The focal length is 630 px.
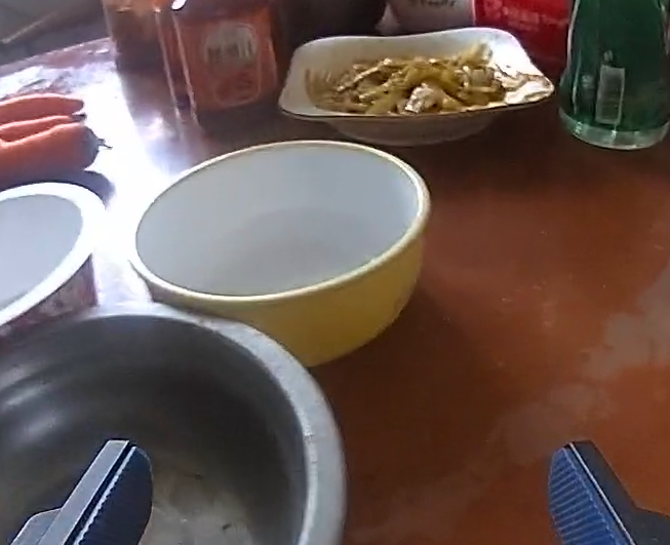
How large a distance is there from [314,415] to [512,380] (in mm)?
88

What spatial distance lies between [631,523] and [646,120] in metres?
0.304

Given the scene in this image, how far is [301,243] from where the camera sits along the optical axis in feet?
0.896

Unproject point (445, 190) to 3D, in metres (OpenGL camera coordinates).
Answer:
(0.057, 0.042, -0.322)

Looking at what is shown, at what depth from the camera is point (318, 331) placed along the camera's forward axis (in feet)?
0.656

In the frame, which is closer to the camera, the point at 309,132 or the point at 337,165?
the point at 337,165

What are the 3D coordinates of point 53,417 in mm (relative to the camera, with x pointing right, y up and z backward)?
(-94, -48, -192)

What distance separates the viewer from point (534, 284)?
0.254 metres

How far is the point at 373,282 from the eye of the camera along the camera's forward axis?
20.0cm

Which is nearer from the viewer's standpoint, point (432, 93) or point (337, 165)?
point (337, 165)

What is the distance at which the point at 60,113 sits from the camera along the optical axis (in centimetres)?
47.7

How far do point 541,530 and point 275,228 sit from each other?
0.548ft

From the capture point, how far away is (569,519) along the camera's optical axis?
3.96 inches

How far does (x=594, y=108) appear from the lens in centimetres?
33.1

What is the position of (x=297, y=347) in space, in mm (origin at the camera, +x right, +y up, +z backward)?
(-12, -24, -201)

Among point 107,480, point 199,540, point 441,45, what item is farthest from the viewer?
point 441,45

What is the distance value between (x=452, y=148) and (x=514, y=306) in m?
0.145

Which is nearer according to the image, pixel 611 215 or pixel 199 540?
pixel 199 540

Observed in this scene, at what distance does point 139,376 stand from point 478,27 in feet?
1.260

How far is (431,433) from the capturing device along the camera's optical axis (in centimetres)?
20.0

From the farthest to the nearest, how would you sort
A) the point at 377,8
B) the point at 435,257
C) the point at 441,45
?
the point at 377,8 → the point at 441,45 → the point at 435,257

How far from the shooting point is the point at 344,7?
0.529 meters

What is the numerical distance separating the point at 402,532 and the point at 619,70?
27.1 centimetres
